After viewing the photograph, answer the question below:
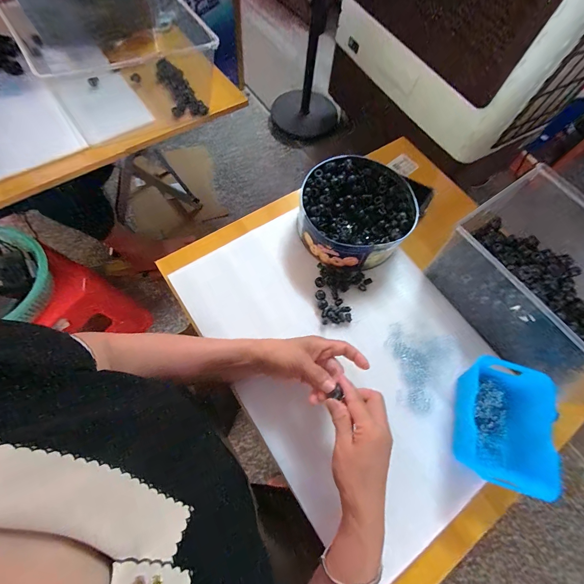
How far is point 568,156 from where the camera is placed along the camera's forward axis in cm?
116.5

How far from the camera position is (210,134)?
1382 mm

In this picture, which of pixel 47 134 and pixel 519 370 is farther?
pixel 47 134

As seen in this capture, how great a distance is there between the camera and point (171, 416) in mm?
399

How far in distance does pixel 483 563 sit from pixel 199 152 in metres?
1.72

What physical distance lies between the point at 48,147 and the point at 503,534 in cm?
175.5

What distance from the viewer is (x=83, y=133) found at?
2.872ft

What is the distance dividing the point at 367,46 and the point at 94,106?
3.008ft

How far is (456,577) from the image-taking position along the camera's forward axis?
0.77 m

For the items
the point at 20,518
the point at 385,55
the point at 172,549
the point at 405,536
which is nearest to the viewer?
the point at 20,518

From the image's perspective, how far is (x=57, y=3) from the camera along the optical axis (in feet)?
2.23

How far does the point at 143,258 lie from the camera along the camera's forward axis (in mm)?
1245

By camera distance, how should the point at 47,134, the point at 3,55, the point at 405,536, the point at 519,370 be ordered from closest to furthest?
the point at 405,536, the point at 519,370, the point at 3,55, the point at 47,134

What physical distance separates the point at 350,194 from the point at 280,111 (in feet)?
3.99

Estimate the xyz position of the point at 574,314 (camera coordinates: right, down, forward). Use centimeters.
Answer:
(45.4, 3.7, 48.1)

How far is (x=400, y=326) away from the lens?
1.593ft

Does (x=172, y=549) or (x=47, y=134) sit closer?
(x=172, y=549)

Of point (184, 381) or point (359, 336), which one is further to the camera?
point (359, 336)

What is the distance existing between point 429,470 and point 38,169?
849 mm

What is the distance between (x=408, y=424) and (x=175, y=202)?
1112mm

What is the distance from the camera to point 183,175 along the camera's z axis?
1277 mm

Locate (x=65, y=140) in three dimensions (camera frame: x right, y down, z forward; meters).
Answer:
(-0.689, -0.461, 0.905)

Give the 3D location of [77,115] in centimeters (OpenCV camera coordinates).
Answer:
(-57.0, -47.0, 79.1)
